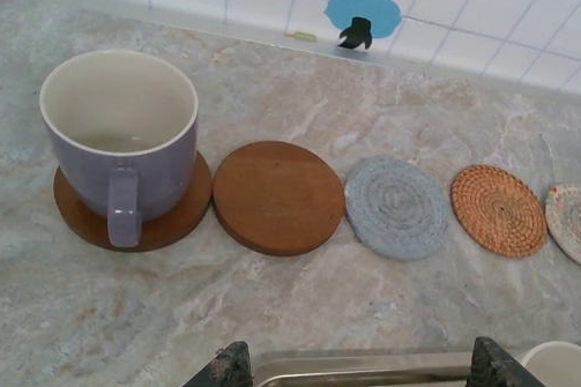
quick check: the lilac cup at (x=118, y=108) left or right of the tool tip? left
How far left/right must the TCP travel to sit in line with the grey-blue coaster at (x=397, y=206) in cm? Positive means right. 3.7
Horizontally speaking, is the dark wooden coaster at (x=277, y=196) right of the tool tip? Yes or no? no
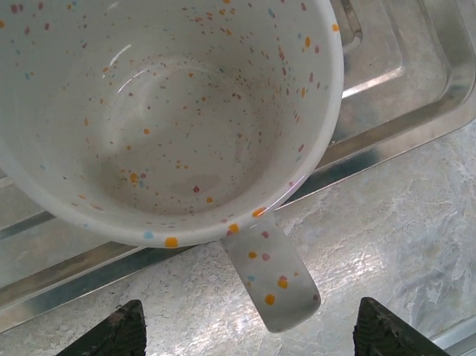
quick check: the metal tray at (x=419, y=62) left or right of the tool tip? right
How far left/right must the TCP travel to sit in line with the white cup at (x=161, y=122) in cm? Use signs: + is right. -4.3
